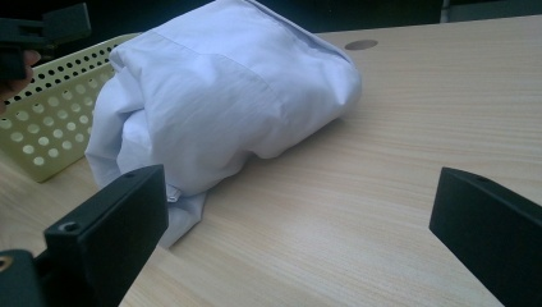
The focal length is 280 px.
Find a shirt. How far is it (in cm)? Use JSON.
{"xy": [224, 96], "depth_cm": 17.9}
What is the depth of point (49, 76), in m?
0.356
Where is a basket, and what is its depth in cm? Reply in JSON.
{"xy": [44, 115], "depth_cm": 28.6}
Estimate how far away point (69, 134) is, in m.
0.309
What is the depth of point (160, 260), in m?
0.178
